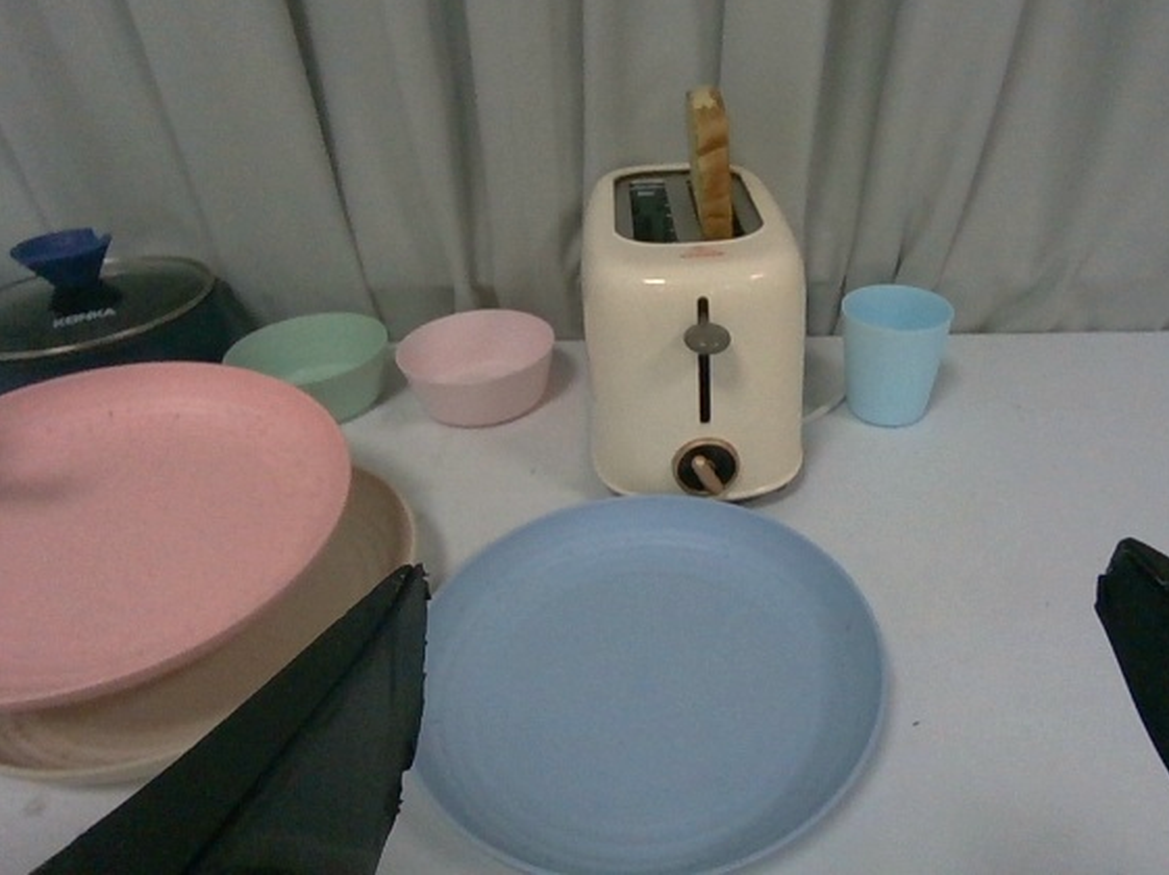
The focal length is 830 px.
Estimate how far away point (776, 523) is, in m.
0.469
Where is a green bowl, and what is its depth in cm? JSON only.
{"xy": [344, 380], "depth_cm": 60.9}
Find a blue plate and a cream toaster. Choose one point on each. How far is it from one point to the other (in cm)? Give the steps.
Blue plate: pixel (655, 667), depth ≈ 41.3 cm
Cream toaster: pixel (692, 317), depth ≈ 44.9 cm
Offset across the image ≈ 17.8 cm
Depth offset = 44.9 − 41.3 = 3.6 cm
Total distance = √(offset across the image² + depth offset²) = √(17.8² + 3.6²) = 18.2 cm
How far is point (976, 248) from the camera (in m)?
0.662
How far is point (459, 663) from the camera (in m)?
0.410
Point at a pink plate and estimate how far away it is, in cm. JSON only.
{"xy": [169, 490], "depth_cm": 46.4}
